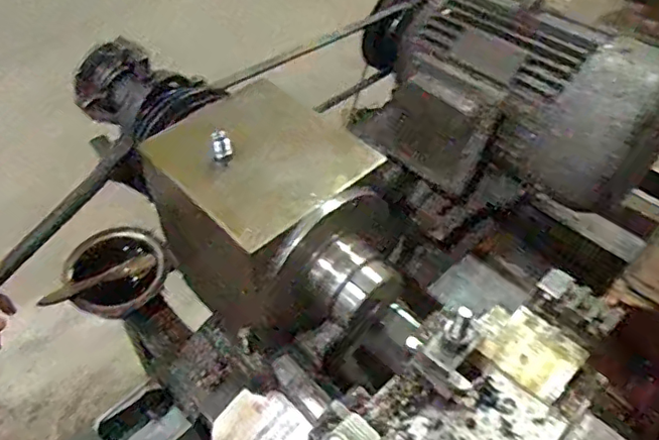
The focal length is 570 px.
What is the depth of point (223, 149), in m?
0.489
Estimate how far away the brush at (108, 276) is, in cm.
72.9
